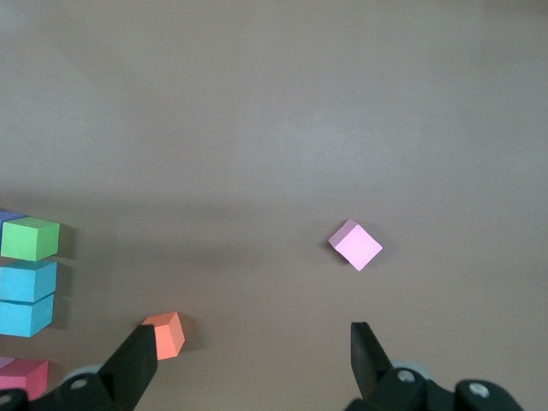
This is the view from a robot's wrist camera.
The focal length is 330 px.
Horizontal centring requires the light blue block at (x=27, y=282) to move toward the right.
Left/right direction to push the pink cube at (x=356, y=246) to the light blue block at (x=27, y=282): left.
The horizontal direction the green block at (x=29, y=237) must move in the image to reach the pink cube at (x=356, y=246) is right.
